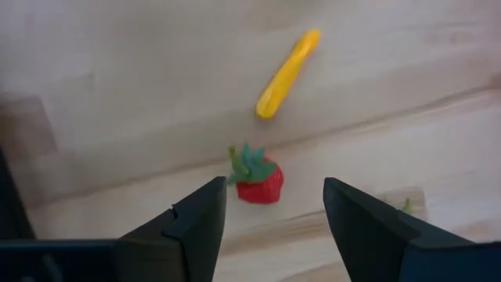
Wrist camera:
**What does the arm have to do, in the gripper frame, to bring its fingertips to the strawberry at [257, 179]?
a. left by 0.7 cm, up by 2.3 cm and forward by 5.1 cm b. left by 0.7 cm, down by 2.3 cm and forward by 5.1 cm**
b.

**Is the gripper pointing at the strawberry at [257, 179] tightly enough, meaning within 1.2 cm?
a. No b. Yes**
a.

